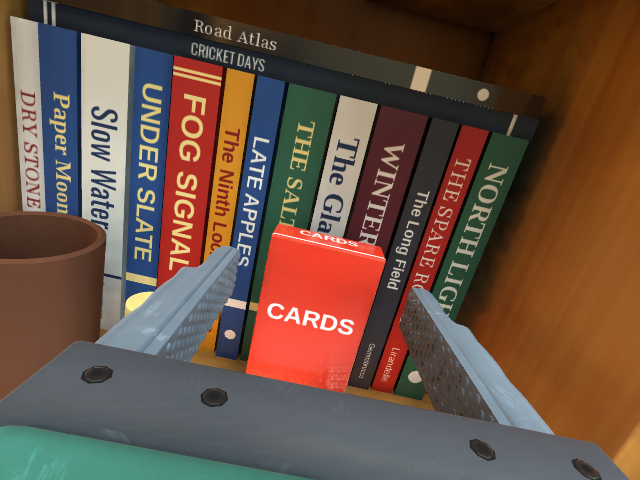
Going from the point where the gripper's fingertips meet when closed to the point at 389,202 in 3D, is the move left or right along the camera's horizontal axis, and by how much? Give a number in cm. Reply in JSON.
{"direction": "right", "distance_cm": 4.3}

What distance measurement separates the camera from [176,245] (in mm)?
239

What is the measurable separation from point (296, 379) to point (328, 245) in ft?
0.280

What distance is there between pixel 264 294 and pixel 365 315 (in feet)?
0.183

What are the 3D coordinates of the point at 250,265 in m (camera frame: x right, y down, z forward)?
(-0.047, 0.017, 0.241)

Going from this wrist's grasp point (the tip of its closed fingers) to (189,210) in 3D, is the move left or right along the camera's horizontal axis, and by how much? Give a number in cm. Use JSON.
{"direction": "left", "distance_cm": 8.6}

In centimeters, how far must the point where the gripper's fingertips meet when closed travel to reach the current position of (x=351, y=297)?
1.7

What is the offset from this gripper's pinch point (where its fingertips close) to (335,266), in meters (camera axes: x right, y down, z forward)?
(0.007, -0.012, -0.002)

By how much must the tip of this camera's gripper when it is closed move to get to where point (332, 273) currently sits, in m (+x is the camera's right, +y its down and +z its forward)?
(0.006, -0.008, 0.000)

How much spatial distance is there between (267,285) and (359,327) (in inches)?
2.18

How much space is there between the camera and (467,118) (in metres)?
0.206

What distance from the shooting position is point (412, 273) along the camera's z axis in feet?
0.779

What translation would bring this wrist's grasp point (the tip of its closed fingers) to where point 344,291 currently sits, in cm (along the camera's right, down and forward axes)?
(1.2, 0.2, 0.3)

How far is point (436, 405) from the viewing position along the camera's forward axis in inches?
5.04

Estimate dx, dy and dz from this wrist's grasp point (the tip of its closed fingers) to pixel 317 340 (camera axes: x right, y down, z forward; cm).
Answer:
(-0.2, 3.1, 1.4)

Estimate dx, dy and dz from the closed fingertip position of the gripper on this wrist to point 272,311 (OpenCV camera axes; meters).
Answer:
(-0.027, 0.014, 0.009)

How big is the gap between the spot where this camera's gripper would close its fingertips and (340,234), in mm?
57

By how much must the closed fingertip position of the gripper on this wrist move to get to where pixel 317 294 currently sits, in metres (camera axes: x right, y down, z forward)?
(-0.002, 0.004, 0.004)

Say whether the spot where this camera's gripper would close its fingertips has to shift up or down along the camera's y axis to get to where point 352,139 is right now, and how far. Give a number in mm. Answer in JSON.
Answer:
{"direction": "up", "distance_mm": 85}

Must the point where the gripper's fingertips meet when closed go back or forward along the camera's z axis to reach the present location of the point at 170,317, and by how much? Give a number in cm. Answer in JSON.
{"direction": "back", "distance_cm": 8.0}
